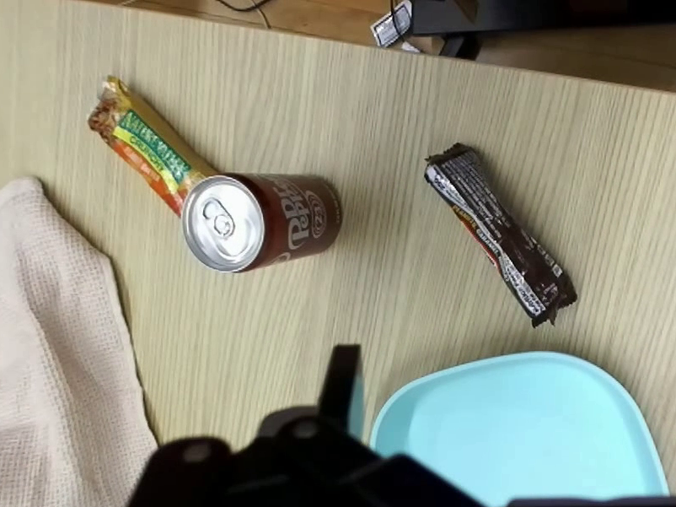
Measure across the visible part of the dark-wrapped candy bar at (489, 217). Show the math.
Real size ≈ 12.1 cm
Edges: (441, 152), (558, 310)
Apparent size = √((558 - 441)² + (310 - 152)²) = 197 px
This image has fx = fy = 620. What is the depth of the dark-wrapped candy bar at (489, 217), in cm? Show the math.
Depth = focal length × real size / apparent size = 620 × 12.1 / 197 = 38.1 cm
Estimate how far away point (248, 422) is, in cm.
48.9
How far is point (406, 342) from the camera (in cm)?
43.6
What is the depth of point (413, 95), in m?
0.402
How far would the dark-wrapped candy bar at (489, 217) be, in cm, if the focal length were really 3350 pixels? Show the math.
Depth = focal length × real size / apparent size = 3350 × 12.1 / 197 = 205.8 cm
